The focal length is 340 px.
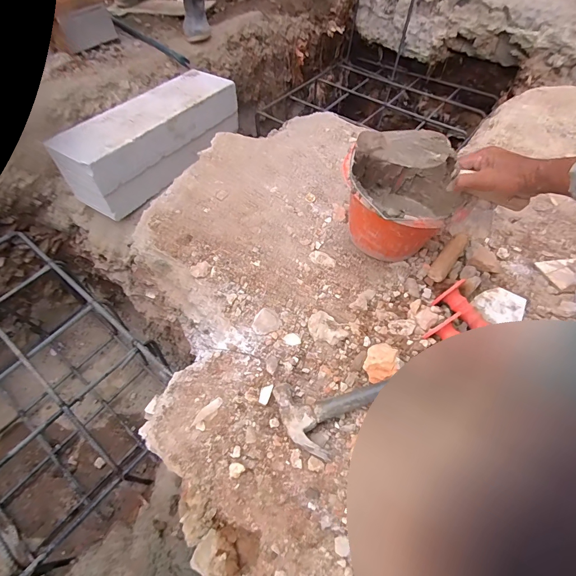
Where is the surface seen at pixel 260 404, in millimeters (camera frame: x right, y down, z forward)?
(-43, 185, 543)

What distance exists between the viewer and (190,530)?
456 millimetres

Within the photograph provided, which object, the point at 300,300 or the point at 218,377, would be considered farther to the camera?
the point at 300,300

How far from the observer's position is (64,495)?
1.073m

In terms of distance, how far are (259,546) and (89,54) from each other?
1507mm

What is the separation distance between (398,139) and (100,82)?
1.080 meters

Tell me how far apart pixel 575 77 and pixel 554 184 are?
1341mm

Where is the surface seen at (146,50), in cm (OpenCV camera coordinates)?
(-50.1, -84.1, 121.2)

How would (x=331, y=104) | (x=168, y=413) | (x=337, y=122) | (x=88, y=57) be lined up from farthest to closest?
(x=331, y=104) → (x=88, y=57) → (x=337, y=122) → (x=168, y=413)

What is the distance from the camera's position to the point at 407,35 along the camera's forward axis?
151.5 centimetres

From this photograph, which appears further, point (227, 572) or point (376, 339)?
point (376, 339)

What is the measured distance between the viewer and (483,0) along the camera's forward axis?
130.8cm

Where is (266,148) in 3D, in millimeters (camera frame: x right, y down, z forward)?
(-54, -356, 873)

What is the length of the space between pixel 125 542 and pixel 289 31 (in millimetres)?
1846

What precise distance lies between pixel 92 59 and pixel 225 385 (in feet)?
4.112

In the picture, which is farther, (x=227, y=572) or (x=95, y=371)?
(x=95, y=371)

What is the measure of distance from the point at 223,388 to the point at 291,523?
21.0 cm

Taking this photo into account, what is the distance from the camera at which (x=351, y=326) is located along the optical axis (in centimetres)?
61.6

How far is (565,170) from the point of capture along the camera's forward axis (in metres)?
0.422

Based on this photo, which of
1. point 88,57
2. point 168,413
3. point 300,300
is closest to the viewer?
point 168,413

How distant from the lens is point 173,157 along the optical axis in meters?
1.049

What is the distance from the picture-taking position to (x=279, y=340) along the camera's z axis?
60.6cm

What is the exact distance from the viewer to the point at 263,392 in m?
0.543
